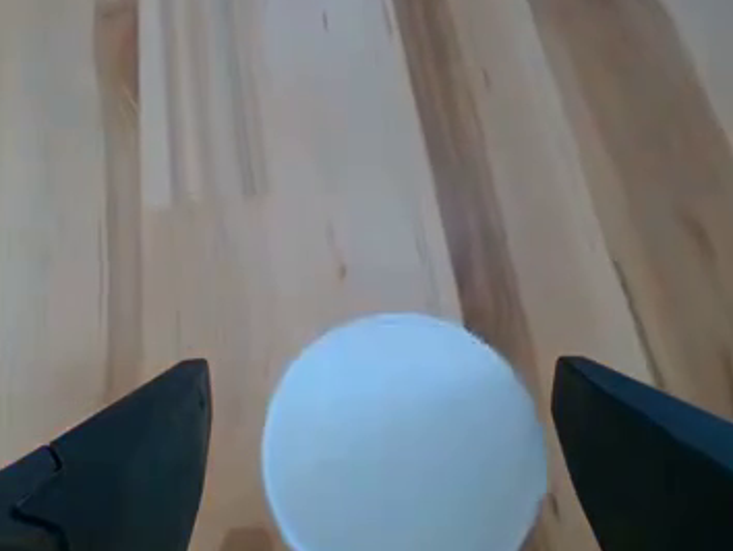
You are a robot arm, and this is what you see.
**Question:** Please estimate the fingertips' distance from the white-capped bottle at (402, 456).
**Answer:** 0.4 inches

